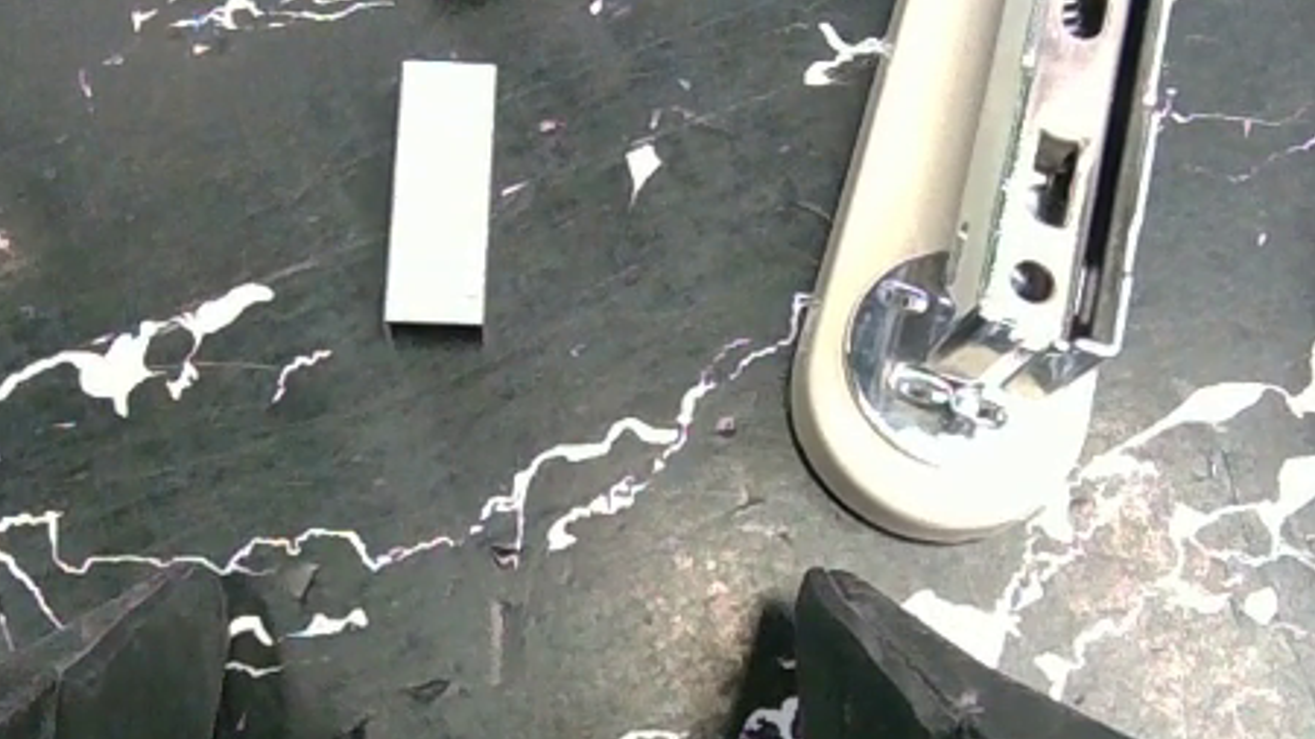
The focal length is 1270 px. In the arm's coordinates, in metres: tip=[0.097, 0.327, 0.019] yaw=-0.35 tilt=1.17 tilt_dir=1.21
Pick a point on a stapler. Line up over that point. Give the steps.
Stapler: pixel (965, 316)
Where the gripper would land: (502, 607)
Gap right in the image ≈ 0.051 m
Gap up in the image ≈ 0.027 m
Image right, in the arm's axes = (cos(yaw), sin(yaw)) = (cos(-0.35), sin(-0.35)) = (0.939, -0.343)
Image up, in the arm's axes = (-sin(yaw), cos(yaw)) = (0.343, 0.939)
Move = gap right · image right + gap up · image up = 0.051 · (0.939, -0.343) + 0.027 · (0.343, 0.939) = (0.057, 0.008) m
Target = tip + move = (0.097, 0.327) + (0.057, 0.008) = (0.154, 0.335) m
Distance to move = √(0.057² + 0.008²) = 0.058 m
Lined up to begin with (within 0.02 m)? 0.058 ≥ 0.02, so no
